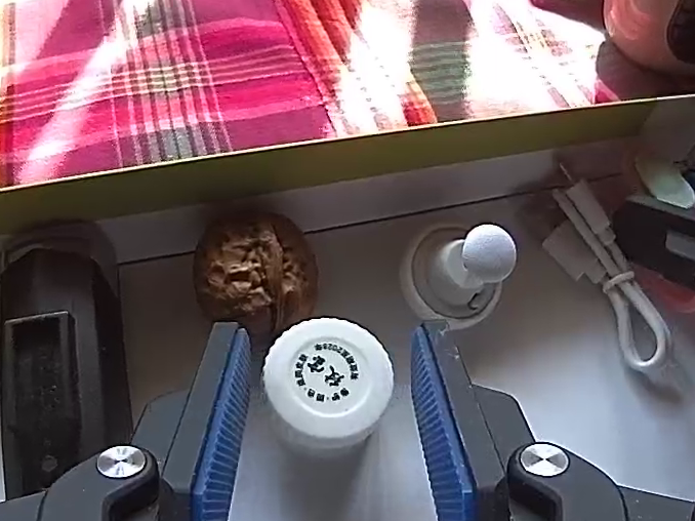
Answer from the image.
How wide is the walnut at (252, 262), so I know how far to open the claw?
2.6cm.
